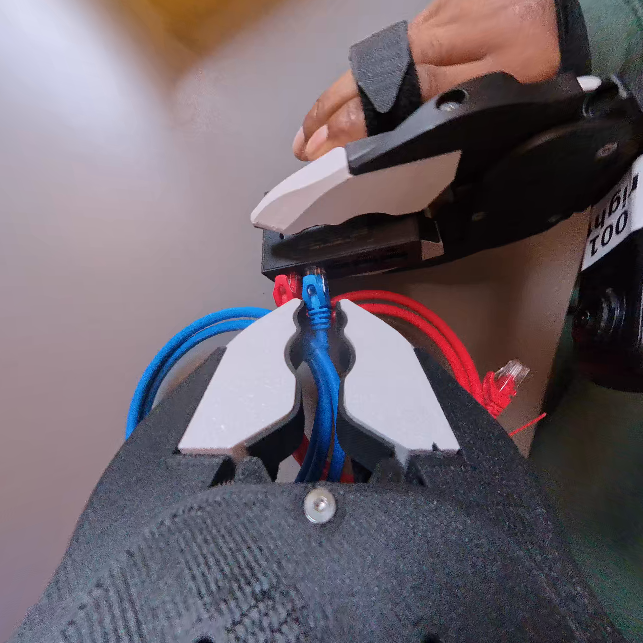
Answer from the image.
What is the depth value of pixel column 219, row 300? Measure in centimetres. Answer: 17.6 cm
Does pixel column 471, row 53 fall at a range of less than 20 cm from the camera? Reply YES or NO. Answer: YES
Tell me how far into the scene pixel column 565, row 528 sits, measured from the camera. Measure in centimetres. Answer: 21.5 cm
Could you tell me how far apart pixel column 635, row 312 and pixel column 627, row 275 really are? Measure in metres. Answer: 0.015 m
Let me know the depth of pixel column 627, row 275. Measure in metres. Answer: 0.089 m
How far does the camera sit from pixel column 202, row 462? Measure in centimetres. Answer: 6.1 cm
